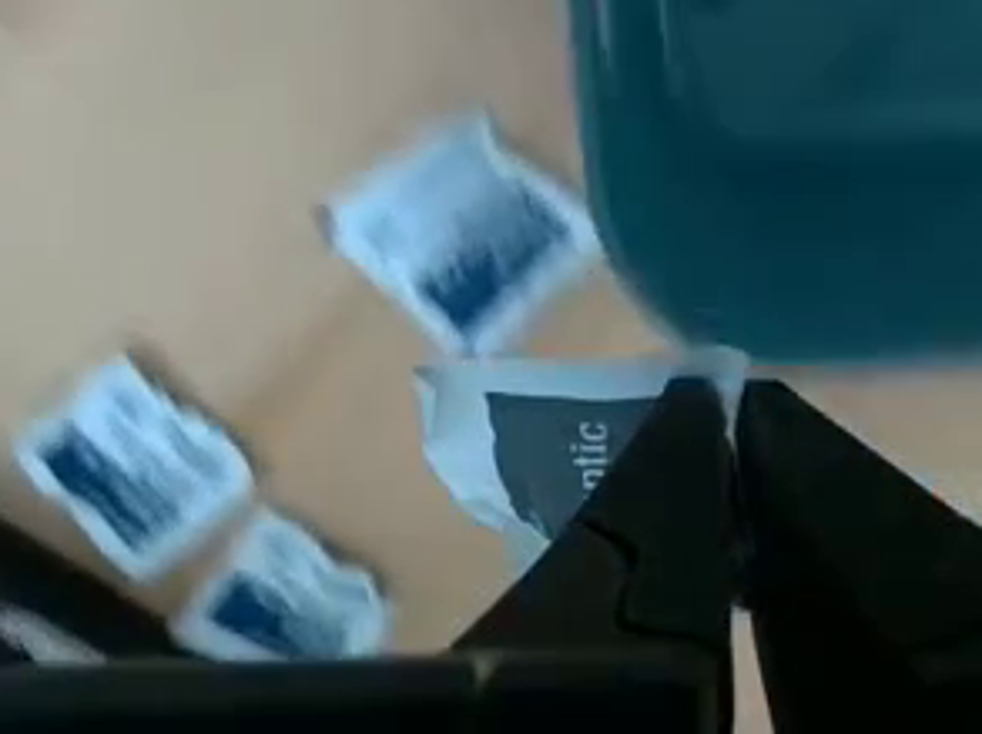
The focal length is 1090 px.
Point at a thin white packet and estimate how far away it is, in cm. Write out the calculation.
Location: (129, 457)
Edges: (71, 400), (206, 535)
Size in pixels = sqrt((206 - 71)^2 + (535 - 400)^2) = 191 px
Physical size: about 4.8 cm
Depth = focal length * physical size / size in pixels = 1090 * 4.8 / 191 = 27.4 cm
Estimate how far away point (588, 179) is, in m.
0.159
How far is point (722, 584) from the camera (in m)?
0.066
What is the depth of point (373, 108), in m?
0.236
